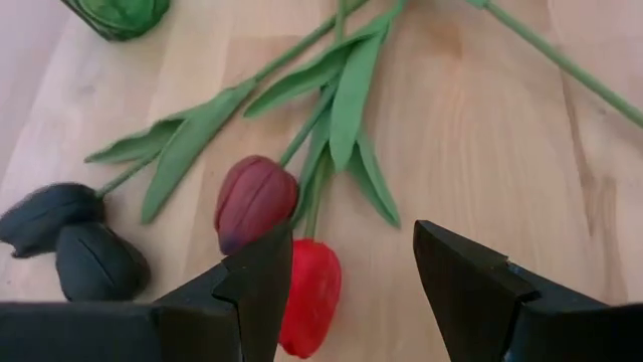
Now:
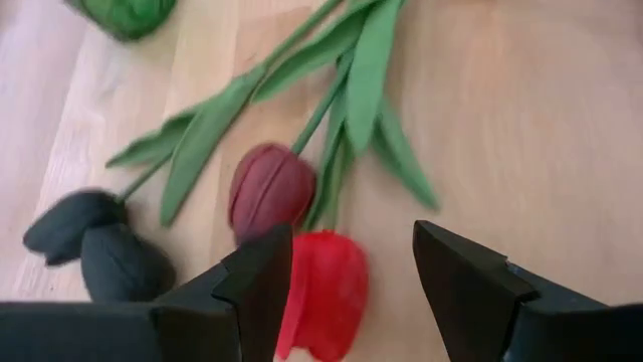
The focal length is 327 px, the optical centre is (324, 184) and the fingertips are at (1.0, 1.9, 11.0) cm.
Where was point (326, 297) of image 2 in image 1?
[303, 298]
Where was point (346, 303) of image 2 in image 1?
[324, 304]
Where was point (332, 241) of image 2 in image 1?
[311, 247]
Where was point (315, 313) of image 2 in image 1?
[293, 312]
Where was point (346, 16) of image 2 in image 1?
[332, 50]
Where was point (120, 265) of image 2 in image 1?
[99, 262]
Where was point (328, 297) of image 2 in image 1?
[305, 298]
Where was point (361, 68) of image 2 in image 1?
[343, 98]
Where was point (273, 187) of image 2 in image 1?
[261, 195]
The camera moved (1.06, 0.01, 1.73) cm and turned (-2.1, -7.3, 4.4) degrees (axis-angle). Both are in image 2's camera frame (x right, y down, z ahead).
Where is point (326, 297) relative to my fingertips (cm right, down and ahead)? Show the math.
Match in image 1: (303, 298)
Lens distortion: small
Without the rotation = (303, 298) rotated by (2.1, 7.3, -4.4) degrees = (353, 285)
Disparity in x = 353 - 326 = 27 px
Pixels from centre = 353 - 324 = 29 px
Depth = (focal length * move right - pixels from centre * move ahead) / disparity = (327 * 1.06 - 29 * 1.73) / 27 = (346.62 - 50.17) / 27 = 296.45 / 27 = 11.0 cm
Right of the camera = (x - centre x) * depth / focal length = (326 - 324) * 11.0 / 327 = 0.1 cm
Down from the camera = (y - centre y) * depth / focal length = (297 - 184) * 11.0 / 327 = 3.8 cm
Offset = (right, down, depth) - fingertips = (0.1, 3.8, 11.0) - (1.0, 1.9, 11.0) = (-0.9, 1.9, 0.0) cm
Is that point where the fingertips would close? no
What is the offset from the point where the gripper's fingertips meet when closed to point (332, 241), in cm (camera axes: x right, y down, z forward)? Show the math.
Match in image 1: (311, 247)
Lens distortion: small
Without the rotation = (311, 247) rotated by (2.1, 7.3, -4.4) degrees = (357, 234)
Disparity in x = 357 - 332 = 25 px
Pixels from centre = 357 - 324 = 33 px
Depth = (focal length * move right - pixels from centre * move ahead) / disparity = (327 * 1.06 - 33 * 1.73) / 25 = (346.62 - 57.09) / 25 = 289.53 / 25 = 11.6 cm
Right of the camera = (x - centre x) * depth / focal length = (332 - 324) * 11.6 / 327 = 0.3 cm
Down from the camera = (y - centre y) * depth / focal length = (241 - 184) * 11.6 / 327 = 2.0 cm
Offset = (right, down, depth) - fingertips = (0.3, 2.0, 11.6) - (1.0, 1.9, 11.0) = (-0.7, 0.1, 0.6) cm
Is that point where the fingertips would close? maybe
